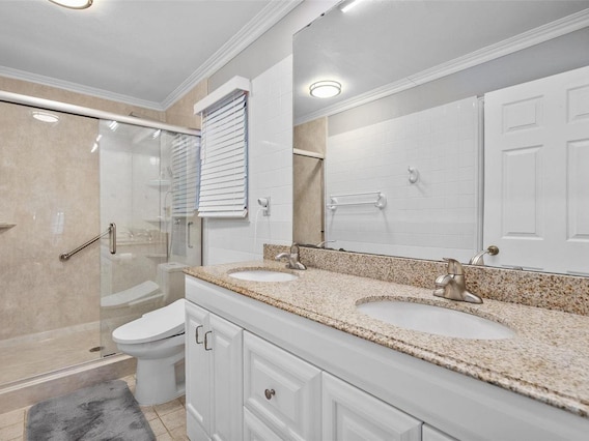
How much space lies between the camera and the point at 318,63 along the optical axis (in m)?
1.67

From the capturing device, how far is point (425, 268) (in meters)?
1.20

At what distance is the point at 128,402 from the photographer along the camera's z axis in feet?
6.20

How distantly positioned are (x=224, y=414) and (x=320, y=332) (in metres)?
0.74

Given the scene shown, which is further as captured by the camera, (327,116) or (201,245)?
(201,245)

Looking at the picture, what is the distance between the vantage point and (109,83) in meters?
2.94

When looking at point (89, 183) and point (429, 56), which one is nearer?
point (429, 56)

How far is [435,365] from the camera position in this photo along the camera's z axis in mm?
625

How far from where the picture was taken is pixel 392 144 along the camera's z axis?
1365 millimetres

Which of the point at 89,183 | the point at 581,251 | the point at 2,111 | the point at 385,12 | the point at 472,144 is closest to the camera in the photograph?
the point at 581,251

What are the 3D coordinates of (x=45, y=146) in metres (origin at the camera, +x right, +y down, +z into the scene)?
(-2.28, -0.68, 2.74)

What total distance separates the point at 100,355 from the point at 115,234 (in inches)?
36.6

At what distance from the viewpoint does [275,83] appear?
1934 millimetres

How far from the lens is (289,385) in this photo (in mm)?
946

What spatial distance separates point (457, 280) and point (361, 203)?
0.58 metres

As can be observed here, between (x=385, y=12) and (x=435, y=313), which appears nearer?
(x=435, y=313)

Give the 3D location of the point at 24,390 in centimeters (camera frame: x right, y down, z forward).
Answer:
(-167, 105, 184)

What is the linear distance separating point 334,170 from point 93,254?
263cm

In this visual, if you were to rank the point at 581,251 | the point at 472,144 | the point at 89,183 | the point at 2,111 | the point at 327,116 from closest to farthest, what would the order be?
1. the point at 581,251
2. the point at 472,144
3. the point at 327,116
4. the point at 2,111
5. the point at 89,183

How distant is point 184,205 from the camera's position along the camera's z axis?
2.73 meters

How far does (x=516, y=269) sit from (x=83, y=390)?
2.52 metres

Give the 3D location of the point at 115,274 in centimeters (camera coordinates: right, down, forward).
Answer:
(-144, 44, 244)

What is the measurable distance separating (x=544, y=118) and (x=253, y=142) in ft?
5.10
